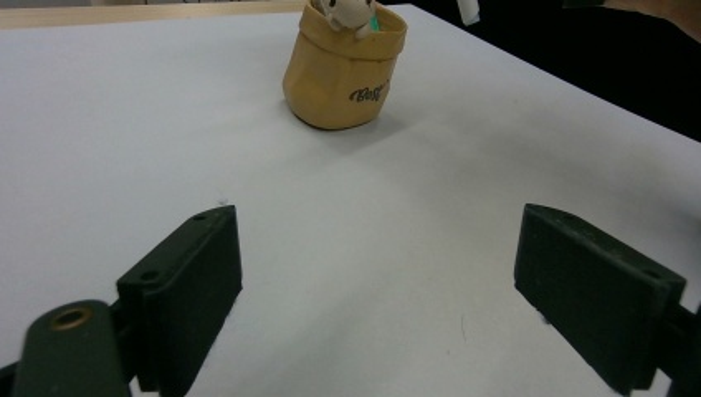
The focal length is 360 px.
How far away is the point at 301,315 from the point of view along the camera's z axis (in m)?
0.165

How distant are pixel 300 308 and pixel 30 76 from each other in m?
0.251

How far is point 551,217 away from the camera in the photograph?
0.293 ft

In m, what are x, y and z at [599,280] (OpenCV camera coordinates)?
(0.052, 0.017, 0.074)

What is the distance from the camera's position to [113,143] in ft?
0.713

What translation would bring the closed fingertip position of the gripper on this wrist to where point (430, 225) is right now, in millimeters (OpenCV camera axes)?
(41, 10, 115)

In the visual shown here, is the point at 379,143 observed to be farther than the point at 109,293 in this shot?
Yes

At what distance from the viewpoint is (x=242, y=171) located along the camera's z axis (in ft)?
0.739

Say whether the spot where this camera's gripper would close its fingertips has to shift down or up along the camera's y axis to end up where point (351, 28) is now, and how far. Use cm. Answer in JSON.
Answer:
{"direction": "up", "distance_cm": 11.6}

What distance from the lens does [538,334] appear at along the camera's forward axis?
18.7cm

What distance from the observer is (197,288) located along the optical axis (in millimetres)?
72

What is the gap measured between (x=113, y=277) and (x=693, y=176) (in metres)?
0.519

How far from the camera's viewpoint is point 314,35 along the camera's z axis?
0.240 m

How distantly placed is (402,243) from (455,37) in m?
0.459

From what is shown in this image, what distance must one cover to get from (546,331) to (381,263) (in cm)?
9.4

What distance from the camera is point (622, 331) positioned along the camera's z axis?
0.227 feet

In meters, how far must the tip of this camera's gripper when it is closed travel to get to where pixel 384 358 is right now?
0.078

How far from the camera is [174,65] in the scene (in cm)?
30.0

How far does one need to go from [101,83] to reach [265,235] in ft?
0.598

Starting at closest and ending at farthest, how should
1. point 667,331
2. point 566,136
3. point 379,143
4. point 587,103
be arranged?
point 667,331, point 379,143, point 566,136, point 587,103

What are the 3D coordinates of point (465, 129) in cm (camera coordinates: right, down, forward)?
(10.7, -6.4, 33.4)

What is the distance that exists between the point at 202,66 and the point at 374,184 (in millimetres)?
189

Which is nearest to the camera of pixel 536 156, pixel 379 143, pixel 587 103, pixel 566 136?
pixel 379 143

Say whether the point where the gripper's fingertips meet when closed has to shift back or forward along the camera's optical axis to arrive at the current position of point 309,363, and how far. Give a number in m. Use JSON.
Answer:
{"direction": "forward", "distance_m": 0.037}

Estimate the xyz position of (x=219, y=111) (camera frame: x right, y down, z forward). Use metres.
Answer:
(-0.098, -0.065, 0.267)

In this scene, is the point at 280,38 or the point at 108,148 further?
the point at 280,38
